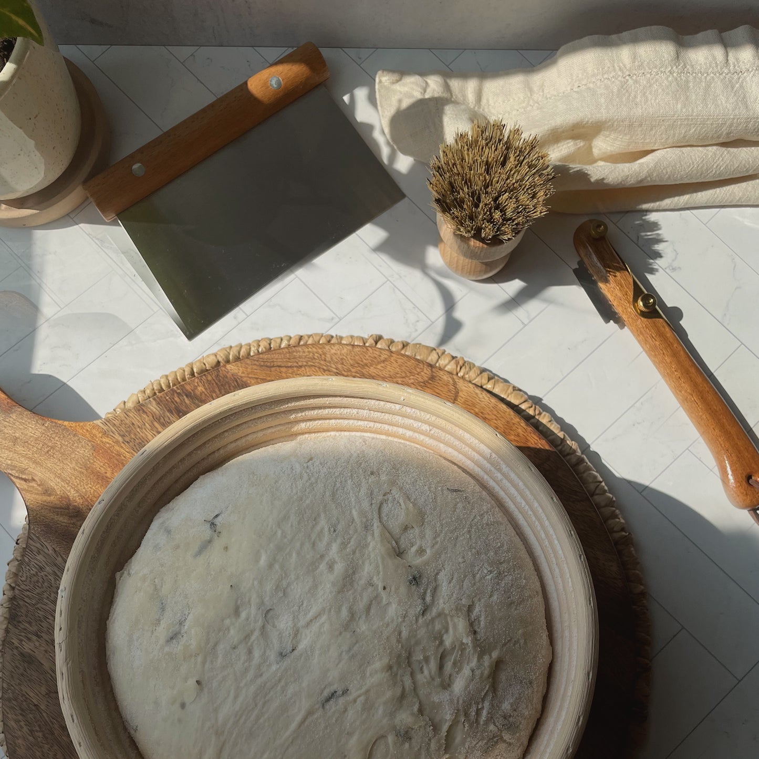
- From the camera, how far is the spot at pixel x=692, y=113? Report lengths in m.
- 0.555 m
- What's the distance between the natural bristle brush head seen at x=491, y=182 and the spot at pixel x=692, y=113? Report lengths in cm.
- 12.8 cm
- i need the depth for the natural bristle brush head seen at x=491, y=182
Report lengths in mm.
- 515 mm
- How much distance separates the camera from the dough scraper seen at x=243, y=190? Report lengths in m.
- 0.582 m
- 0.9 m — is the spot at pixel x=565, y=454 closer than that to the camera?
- yes
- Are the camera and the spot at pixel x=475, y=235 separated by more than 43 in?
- no
